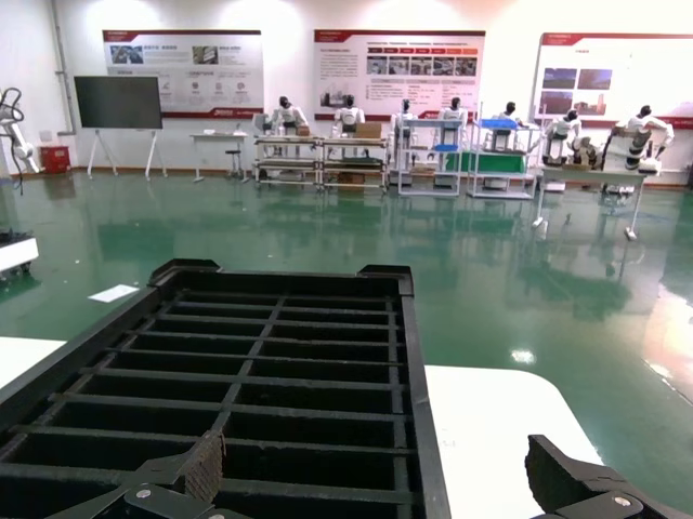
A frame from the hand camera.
Could you work out the distance between the surface at (615, 164) and the surface at (561, 431) (meters)?

5.09

Need the camera-distance difference: the surface at (566, 80) minus the surface at (615, 164). Use meters.

1.57

how far away is the surface at (620, 147) from the camera in this shot
Use meters.

4.61

Is the surface at (442, 94) farther from the camera than the surface at (633, 316), or is it the other way around?

surface at (442, 94)

depth of the surface at (277, 234)
Use meters.

4.16

Give me the depth of the surface at (561, 431). Use meters.

0.52

What is the direct line distance between the surface at (620, 147) and the surface at (566, 80) (meters)?

2.16

How far is the surface at (633, 316) from the surface at (277, 234) (meters)?

2.98

